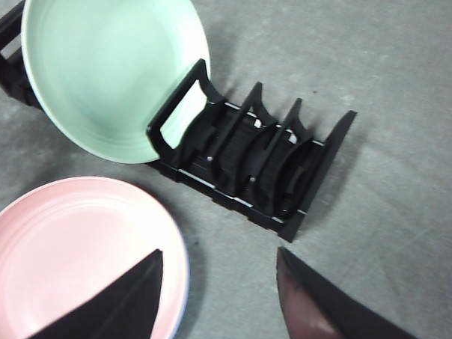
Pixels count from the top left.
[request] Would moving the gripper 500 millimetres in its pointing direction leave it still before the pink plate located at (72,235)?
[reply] no
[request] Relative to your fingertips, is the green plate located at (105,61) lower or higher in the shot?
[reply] higher
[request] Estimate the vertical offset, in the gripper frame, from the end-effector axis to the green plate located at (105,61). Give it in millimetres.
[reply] 59 millimetres up
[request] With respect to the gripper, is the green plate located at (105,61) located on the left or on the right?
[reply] left
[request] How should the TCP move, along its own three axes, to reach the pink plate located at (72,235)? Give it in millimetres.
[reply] 150 millimetres left, 107 millimetres down, 198 millimetres forward
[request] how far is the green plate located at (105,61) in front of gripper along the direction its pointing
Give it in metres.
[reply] 0.25 metres
